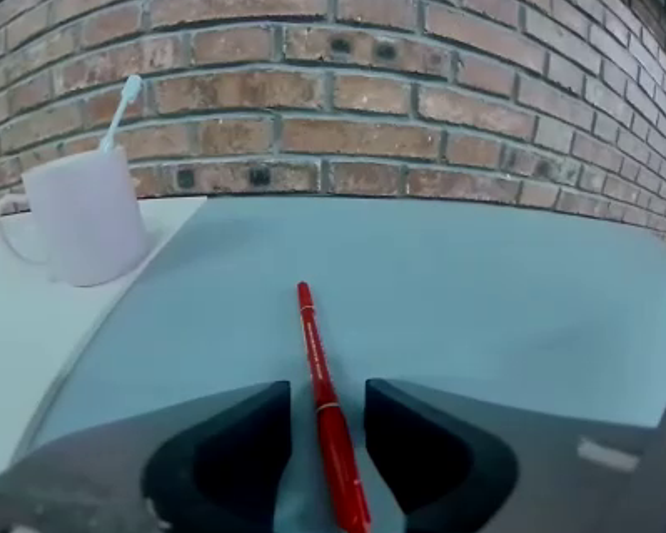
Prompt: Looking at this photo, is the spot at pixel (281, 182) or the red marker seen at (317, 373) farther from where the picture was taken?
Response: spot at pixel (281, 182)

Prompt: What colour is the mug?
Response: The mug is white.

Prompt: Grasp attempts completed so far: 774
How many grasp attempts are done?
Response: 774 grasp attempts have been completed.

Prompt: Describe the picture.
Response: A gripper's two black fingers are on either side of a red pen on a light blue surface, with a white mug holding a toothbrush to the left and a brick wall behind.

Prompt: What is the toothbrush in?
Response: The toothbrush is in the mug.

